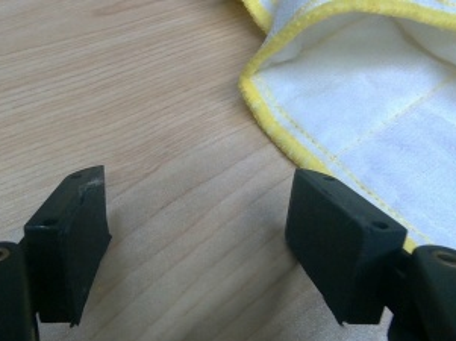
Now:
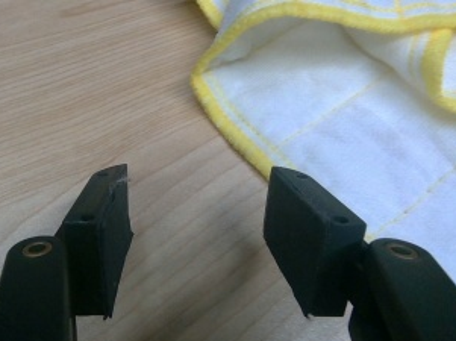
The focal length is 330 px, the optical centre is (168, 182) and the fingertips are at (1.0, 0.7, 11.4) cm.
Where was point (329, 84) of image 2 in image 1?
[390, 87]
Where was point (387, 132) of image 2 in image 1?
out of view
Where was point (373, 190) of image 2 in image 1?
[448, 205]
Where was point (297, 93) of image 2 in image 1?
[355, 97]
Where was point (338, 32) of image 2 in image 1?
[397, 31]
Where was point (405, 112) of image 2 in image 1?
out of view
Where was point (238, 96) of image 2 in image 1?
[289, 100]
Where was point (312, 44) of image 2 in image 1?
[369, 44]
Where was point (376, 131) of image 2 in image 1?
[448, 139]
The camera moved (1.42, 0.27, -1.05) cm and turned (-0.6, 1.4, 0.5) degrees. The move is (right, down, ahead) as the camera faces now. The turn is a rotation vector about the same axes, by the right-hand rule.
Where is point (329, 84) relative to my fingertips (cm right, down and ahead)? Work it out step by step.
Match in image 1: (390, 87)
Lens distortion: small
Without the rotation = (390, 87) rotated by (0.6, -1.4, -0.5) degrees = (378, 83)
Disparity in x = 378 − 329 = 49 px
Pixels from centre = 378 − 168 = 210 px
Depth = (focal length × move right − pixels from centre × move ahead) ÷ disparity = (330 × 1.42 − 210 × (-1.05)) ÷ 49 = (468.6 − (-220.5)) ÷ 49 = 689.1 ÷ 49 = 14.1 cm
Right of the camera = (x − centre x) × depth ÷ focal length = (329 − 168) × 14.1 ÷ 330 = 6.9 cm
Down from the camera = (y − centre y) × depth ÷ focal length = (84 − 182) × 14.1 ÷ 330 = -4.2 cm
From the fingertips = (right, down, depth) − fingertips = (6.9, -4.2, 14.1) − (1.0, 0.7, 11.4) = (5.9, -4.9, 2.7) cm
Between the fingers? no
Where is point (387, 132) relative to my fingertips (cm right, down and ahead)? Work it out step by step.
Match in image 1: out of view, so can't triangulate
Depth by eye ≈ 12.7 cm
Right of the camera = (x − centre x) × depth ÷ focal length = (387 − 168) × 12.7 ÷ 330 = 8.4 cm
Down from the camera = (y − centre y) × depth ÷ focal length = (132 − 182) × 12.7 ÷ 330 = -1.9 cm
From the fingertips = (right, down, depth) − fingertips = (8.4, -1.9, 12.7) − (1.0, 0.7, 11.4) = (7.4, -2.6, 1.3) cm
Between the fingers? no
